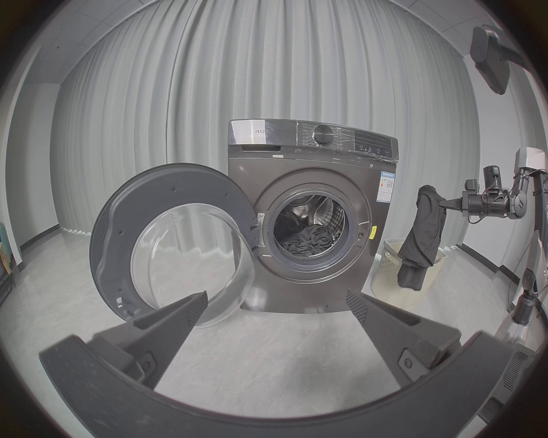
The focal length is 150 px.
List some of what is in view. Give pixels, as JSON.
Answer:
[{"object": "open door", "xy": [170, 239]}]

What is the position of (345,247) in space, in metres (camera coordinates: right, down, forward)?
(0.281, 0.114, 0.540)

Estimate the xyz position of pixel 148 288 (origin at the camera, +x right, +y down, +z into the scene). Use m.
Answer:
(-0.264, 0.149, 0.235)

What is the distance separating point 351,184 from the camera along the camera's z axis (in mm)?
462

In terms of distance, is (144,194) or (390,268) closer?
(144,194)

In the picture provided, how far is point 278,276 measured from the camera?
0.589m

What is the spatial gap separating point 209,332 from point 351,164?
90.4 centimetres

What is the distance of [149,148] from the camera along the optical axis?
86.2cm

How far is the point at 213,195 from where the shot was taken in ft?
1.087

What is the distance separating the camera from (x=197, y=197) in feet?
0.990

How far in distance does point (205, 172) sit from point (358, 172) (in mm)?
460

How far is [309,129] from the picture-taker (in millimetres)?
409

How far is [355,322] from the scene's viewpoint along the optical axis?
0.603 metres

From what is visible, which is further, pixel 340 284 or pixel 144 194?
pixel 340 284

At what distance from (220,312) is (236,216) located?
0.269 m

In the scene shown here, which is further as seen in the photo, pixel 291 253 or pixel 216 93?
pixel 216 93

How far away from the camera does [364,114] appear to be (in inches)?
31.56

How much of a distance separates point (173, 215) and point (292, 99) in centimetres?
104.2
